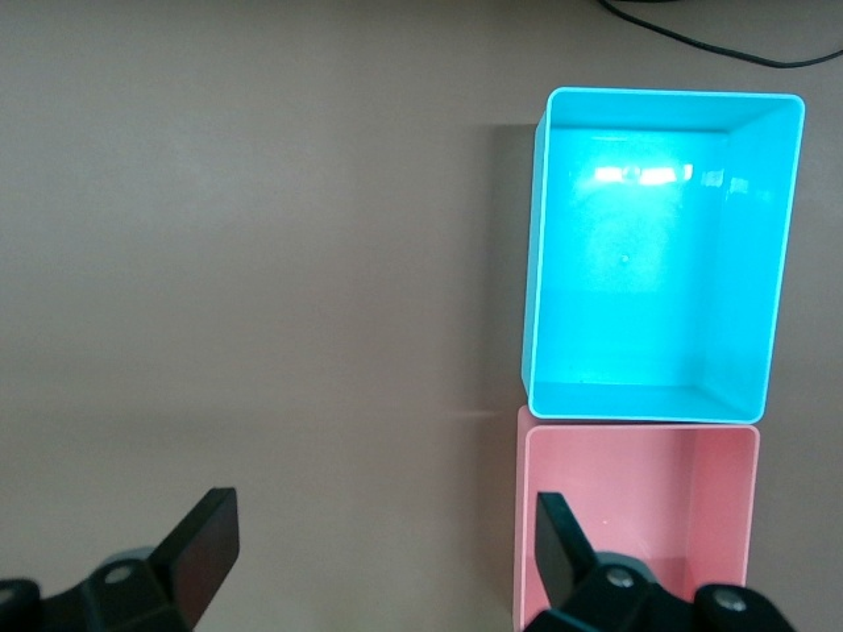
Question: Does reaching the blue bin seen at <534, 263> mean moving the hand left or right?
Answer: Right.

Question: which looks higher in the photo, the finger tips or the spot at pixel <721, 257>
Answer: The spot at pixel <721, 257>.

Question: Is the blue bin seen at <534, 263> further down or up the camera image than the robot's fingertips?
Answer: Up.

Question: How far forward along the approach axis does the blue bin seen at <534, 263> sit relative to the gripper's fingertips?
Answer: Roughly 38.0 cm.

